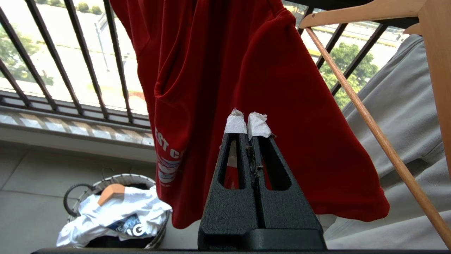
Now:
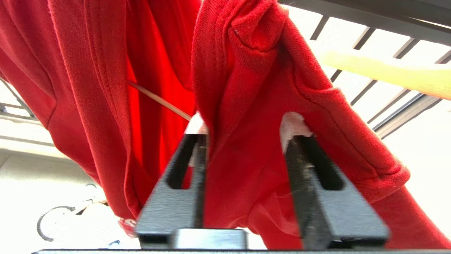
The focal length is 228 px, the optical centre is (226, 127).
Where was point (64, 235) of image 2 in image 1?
[87, 210]
